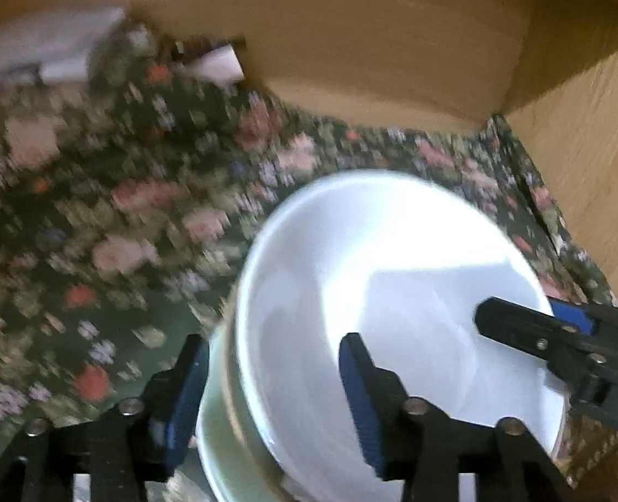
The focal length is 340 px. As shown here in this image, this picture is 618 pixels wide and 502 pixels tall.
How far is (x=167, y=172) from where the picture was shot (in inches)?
11.51

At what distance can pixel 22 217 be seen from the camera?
21.2cm

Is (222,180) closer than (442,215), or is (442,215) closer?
(442,215)

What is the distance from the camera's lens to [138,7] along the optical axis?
0.271m

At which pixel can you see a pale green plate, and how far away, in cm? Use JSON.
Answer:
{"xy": [242, 495], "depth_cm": 10.2}

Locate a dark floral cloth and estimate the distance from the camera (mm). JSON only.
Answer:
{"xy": [67, 254], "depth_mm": 203}

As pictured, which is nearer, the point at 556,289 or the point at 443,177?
the point at 556,289

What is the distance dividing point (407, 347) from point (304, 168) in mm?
235

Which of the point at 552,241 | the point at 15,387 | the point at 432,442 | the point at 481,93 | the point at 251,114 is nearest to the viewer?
the point at 432,442

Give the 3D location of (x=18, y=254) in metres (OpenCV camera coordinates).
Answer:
(-0.225, 0.001, 0.189)

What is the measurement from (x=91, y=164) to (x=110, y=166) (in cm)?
2.0

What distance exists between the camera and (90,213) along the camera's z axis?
0.236 metres

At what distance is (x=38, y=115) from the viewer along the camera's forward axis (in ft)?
0.646

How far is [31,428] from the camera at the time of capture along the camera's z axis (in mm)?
53

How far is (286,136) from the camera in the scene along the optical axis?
38.4 centimetres

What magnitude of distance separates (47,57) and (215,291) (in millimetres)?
220

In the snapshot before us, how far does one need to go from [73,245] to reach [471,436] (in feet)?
0.877

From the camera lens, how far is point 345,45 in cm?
36.8

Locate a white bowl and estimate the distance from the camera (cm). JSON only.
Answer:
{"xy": [390, 309], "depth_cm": 15.7}

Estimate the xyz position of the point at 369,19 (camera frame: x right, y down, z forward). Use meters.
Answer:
(0.084, -0.290, 0.345)
